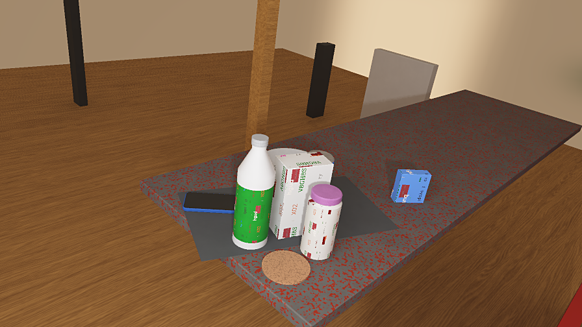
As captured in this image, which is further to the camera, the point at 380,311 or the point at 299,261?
the point at 380,311

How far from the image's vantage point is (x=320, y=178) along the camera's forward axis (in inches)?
32.66

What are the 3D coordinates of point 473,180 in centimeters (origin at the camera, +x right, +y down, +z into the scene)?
(52.9, 4.8, 122.9)

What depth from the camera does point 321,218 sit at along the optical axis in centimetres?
76.4

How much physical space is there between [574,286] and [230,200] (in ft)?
7.424

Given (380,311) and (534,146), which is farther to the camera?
(380,311)

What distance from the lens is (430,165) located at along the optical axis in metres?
1.285

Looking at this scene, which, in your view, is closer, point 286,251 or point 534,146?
point 286,251

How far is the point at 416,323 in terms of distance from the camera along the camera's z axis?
1.938 m

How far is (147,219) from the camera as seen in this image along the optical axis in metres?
2.376

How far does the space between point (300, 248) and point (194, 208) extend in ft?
0.806

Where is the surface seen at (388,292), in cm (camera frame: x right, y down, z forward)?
(48.2, 63.9, 209.5)

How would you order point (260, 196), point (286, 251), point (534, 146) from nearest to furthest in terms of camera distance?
1. point (260, 196)
2. point (286, 251)
3. point (534, 146)

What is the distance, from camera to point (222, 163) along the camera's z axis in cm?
112.3

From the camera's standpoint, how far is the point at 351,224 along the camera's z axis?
940mm

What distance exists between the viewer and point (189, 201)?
924mm

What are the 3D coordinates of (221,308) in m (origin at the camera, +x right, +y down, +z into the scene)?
(-0.307, 0.639, 1.869)

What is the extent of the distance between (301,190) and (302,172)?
0.041 metres

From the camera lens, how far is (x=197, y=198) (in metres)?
0.939

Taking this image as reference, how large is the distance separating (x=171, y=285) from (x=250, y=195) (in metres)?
1.377

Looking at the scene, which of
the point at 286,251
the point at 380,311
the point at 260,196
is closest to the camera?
the point at 260,196

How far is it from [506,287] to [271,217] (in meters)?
1.888

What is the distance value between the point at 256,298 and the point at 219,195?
1.131m
